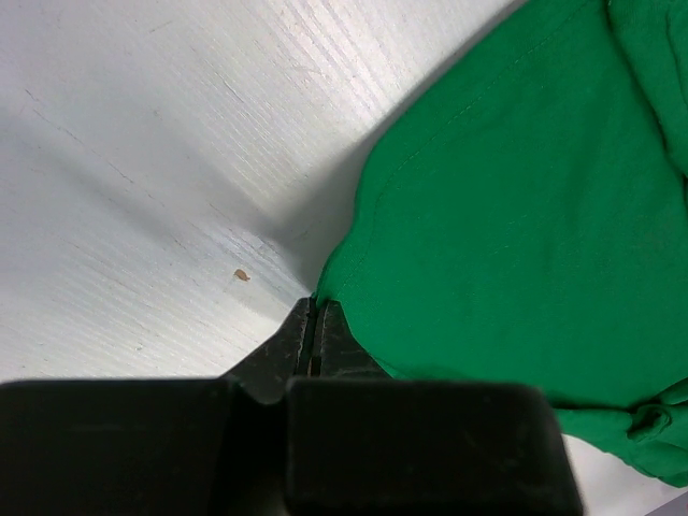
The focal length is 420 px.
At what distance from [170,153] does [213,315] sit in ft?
0.236

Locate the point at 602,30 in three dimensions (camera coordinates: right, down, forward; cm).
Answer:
(9.4, -8.1, 14.7)

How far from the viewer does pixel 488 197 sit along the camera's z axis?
17.8 cm

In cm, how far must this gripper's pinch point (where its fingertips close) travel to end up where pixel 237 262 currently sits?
3.9

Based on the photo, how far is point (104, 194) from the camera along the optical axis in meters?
0.134

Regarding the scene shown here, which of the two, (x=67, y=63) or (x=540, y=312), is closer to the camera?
(x=67, y=63)

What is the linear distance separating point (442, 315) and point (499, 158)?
0.278ft

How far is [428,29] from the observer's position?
5.17 inches

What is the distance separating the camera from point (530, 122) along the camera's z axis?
6.35 inches

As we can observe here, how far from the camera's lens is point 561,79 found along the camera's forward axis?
0.154 metres

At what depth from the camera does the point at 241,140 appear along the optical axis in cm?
13.6

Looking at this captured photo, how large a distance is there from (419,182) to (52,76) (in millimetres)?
122

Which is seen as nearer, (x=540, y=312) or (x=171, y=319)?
(x=171, y=319)

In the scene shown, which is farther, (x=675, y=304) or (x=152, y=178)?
(x=675, y=304)

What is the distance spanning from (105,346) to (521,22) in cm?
19.4

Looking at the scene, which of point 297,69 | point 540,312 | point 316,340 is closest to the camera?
point 316,340

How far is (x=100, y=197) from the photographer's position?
0.135 metres

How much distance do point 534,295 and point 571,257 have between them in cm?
2.7

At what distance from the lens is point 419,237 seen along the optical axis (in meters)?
0.180

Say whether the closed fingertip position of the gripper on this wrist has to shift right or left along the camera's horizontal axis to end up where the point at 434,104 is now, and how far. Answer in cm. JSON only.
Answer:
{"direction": "right", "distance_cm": 4.0}

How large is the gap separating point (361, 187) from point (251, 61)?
0.186ft

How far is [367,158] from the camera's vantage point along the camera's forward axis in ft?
0.499

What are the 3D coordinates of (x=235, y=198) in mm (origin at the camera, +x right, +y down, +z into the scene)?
(-35, -22, 148)

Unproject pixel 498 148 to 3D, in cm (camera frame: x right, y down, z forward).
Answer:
(6.4, -4.4, 16.5)

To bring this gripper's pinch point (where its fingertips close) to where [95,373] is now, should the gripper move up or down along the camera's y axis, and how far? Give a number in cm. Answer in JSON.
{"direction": "down", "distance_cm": 3.0}

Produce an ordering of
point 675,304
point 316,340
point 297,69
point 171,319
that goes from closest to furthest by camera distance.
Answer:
point 316,340
point 297,69
point 171,319
point 675,304

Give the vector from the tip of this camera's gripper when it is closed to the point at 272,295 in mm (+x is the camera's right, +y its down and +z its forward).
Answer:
(-21, -3, 29)
